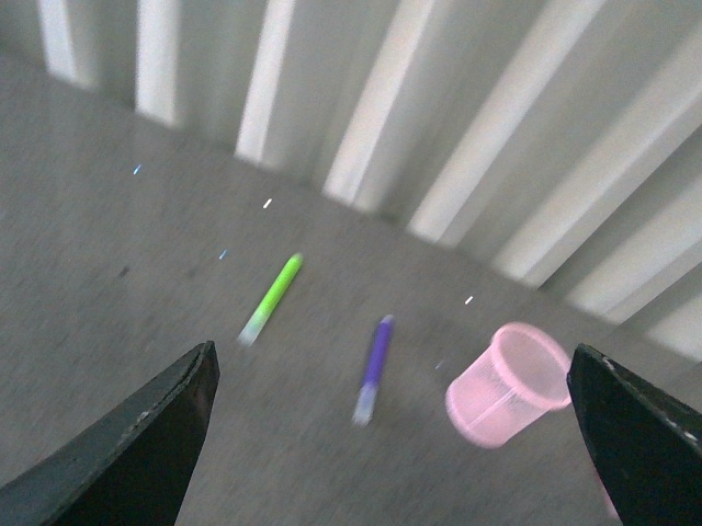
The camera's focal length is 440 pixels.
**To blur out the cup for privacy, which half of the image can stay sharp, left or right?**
left

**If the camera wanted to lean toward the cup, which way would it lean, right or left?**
right

